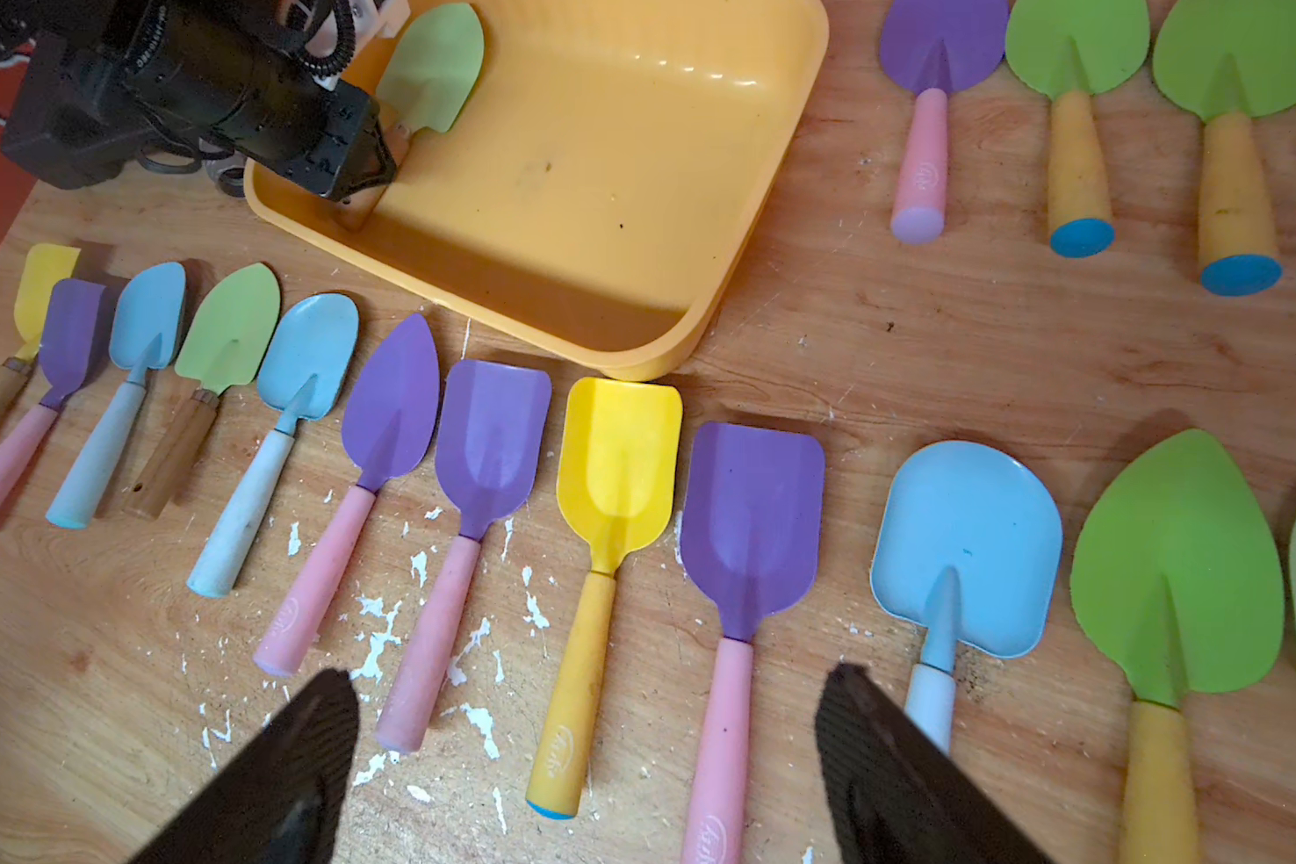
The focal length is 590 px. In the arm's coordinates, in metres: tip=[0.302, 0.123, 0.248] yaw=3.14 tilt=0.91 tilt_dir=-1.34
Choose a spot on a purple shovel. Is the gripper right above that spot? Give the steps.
Purple shovel: pixel (949, 15)
Where the gripper would land: (719, 660)
Offset right in the picture: about 0.174 m
Offset up in the picture: about 0.352 m
Picture right, in the arm's axes = (cos(yaw), sin(yaw)) = (cos(3.14), sin(3.14)) = (-1.000, 0.002)
Picture up, in the arm's axes = (-sin(yaw), cos(yaw)) = (-0.002, -1.000)
Move = offset right * picture right + offset up * picture up = 0.174 * (-1.000, 0.002) + 0.352 * (-0.002, -1.000) = (-0.175, -0.352) m
Goal = tip + move = (0.302, 0.123) + (-0.175, -0.352) = (0.127, -0.229) m
Length of the move = sqrt((-0.175)^2 + (-0.352)^2) = 0.393 m
Lined up (within 0.02 m)? 0.393 >= 0.02, so no
